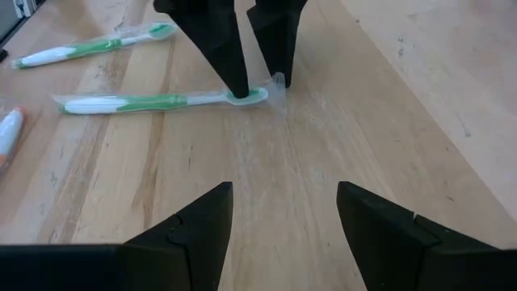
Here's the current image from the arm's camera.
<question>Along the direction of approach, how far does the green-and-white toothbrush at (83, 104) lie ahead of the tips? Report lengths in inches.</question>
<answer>5.0 inches</answer>
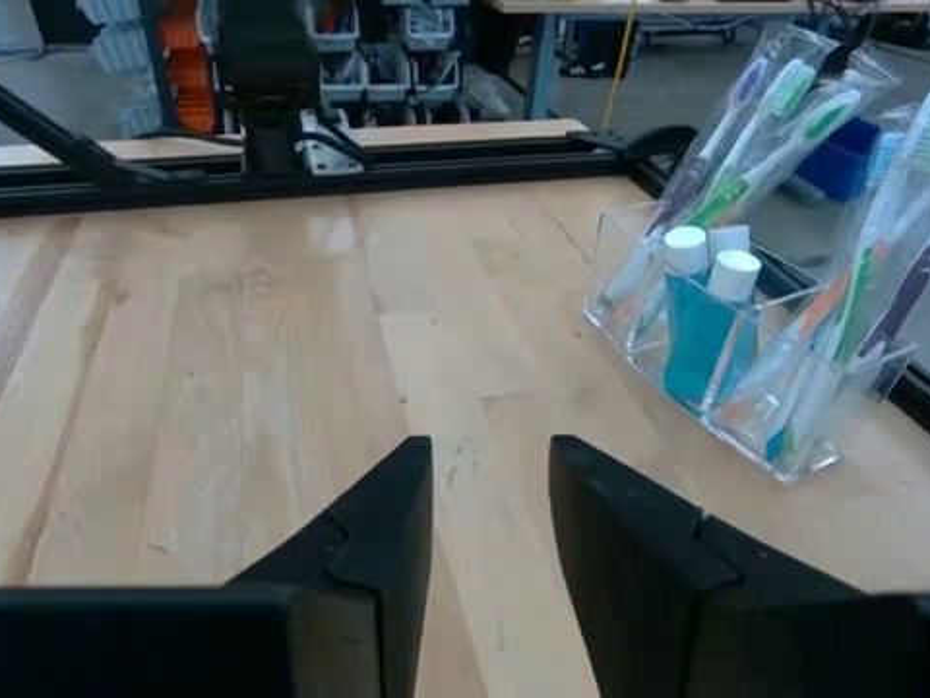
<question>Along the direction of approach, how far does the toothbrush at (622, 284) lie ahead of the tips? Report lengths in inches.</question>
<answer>12.0 inches</answer>
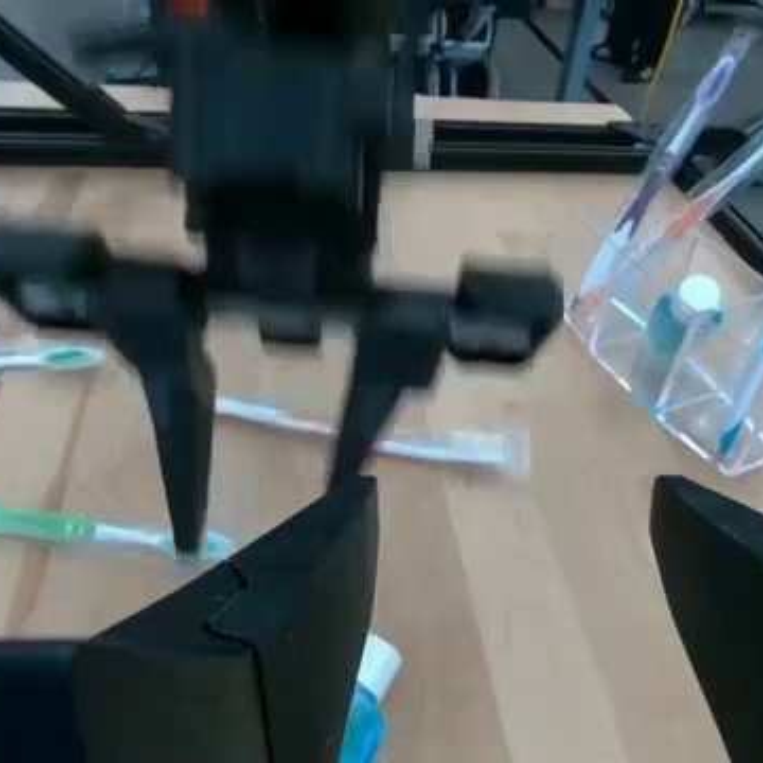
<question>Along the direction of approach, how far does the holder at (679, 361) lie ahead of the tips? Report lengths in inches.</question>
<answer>12.0 inches</answer>
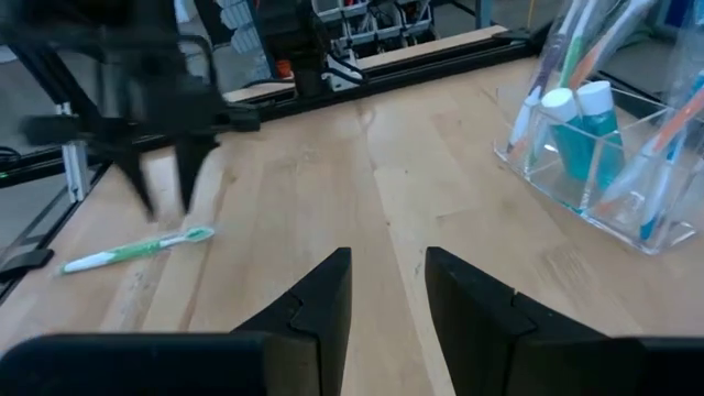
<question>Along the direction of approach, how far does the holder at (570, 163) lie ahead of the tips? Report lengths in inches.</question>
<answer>7.8 inches</answer>
